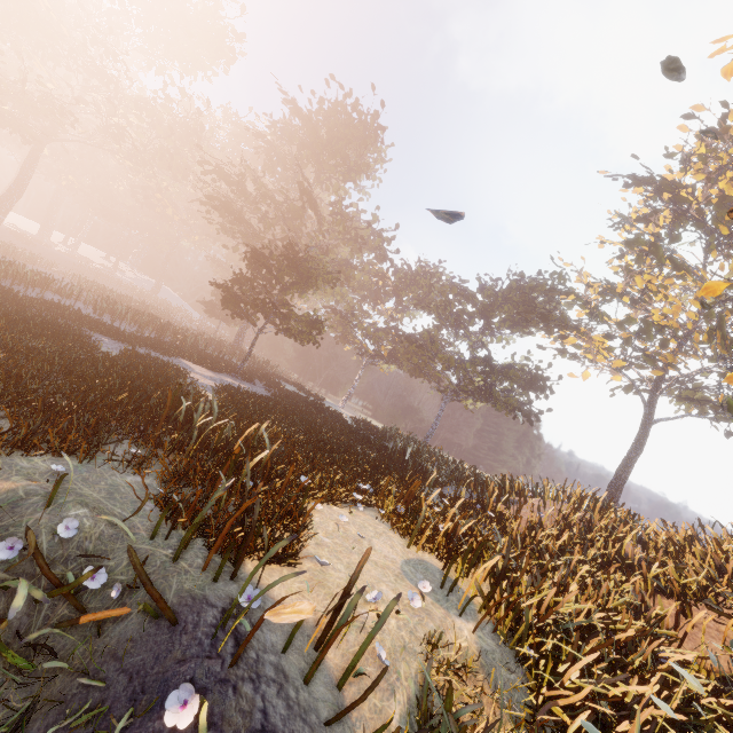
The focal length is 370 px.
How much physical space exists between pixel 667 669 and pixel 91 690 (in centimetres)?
861

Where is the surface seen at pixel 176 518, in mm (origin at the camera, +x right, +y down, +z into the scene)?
(-2368, 1896, 4578)

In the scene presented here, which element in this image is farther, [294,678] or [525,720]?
[525,720]

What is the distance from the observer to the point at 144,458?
5.79 m

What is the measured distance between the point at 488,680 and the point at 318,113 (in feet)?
136

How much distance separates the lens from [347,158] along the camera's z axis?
114 ft

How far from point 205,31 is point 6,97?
68.5 feet

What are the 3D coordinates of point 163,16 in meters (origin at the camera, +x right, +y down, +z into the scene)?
(-21.08, -36.28, 38.00)

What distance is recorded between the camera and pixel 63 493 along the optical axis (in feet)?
14.9

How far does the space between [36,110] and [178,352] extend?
31058 mm

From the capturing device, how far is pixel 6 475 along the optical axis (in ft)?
14.6

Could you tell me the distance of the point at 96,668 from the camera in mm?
3361

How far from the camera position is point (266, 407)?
14312 mm

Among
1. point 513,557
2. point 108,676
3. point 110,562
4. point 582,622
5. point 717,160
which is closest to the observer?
point 108,676

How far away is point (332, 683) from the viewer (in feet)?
12.2

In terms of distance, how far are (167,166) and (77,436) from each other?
43938 millimetres

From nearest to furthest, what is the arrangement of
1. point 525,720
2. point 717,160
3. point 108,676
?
point 108,676 → point 525,720 → point 717,160

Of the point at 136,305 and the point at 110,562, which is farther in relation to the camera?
the point at 136,305

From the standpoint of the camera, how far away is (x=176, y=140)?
40906 millimetres

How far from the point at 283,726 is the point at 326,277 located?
70.6 ft

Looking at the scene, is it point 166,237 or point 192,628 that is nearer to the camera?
point 192,628

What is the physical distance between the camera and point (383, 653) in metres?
4.02

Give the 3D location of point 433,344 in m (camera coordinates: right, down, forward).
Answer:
(5.87, -1.96, 32.12)
